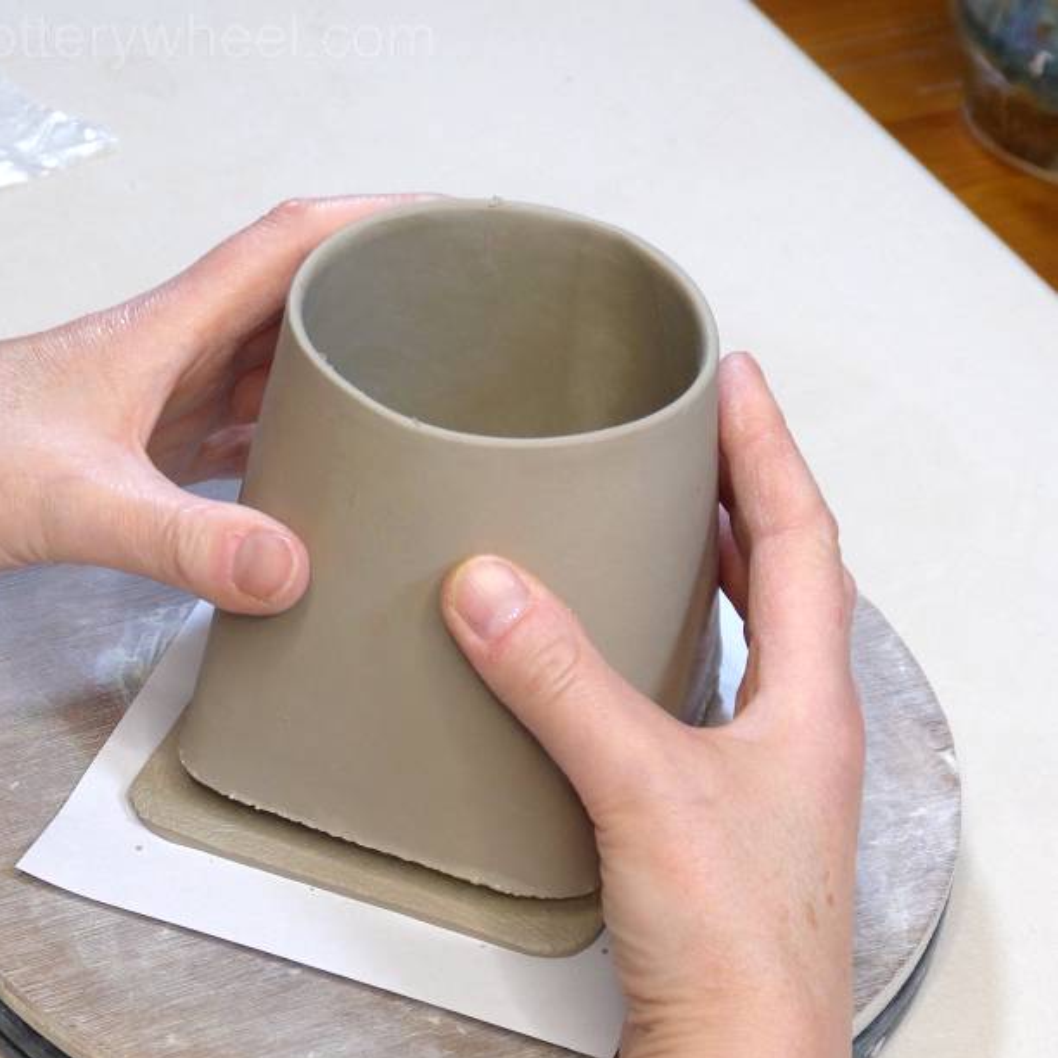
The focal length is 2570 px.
Roughly how long would you say the clay slab base @ (351,865) is? In centimetres, please. -> About 10.1 centimeters
the slab mug @ (455,471), width
In centimetres, please. -> About 9.8 centimeters
Not the length, the width: how wide is the white paper sheet @ (303,910)? In centimetres, please. -> About 12.2 centimeters
Taking depth into account, what's the distance between the white paper sheet @ (303,910) and the slab mug @ (455,471)? In centimetres, please. -> About 10.7 centimeters
